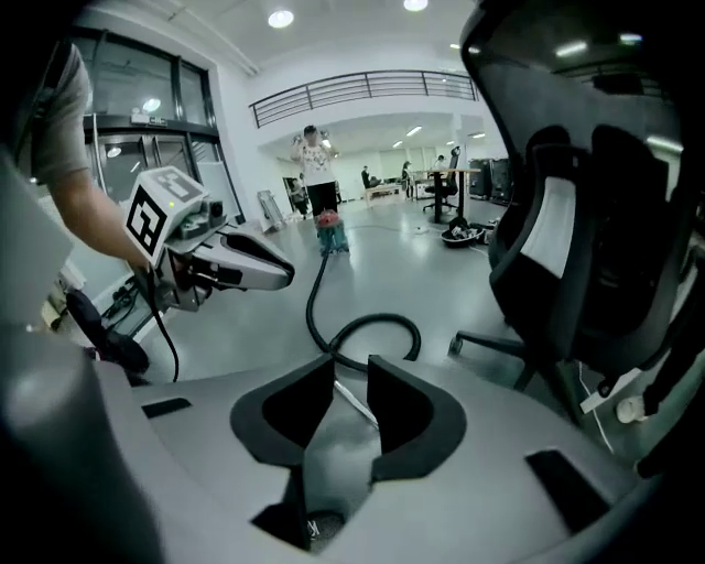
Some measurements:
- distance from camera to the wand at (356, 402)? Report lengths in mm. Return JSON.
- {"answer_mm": 568}
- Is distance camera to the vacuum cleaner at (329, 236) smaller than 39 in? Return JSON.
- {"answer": false}
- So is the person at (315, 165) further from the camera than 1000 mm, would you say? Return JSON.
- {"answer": true}
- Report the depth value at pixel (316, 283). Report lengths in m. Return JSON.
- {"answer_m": 1.361}
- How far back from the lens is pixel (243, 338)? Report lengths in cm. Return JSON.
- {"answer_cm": 97.6}
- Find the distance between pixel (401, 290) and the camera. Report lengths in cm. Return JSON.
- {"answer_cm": 112.4}
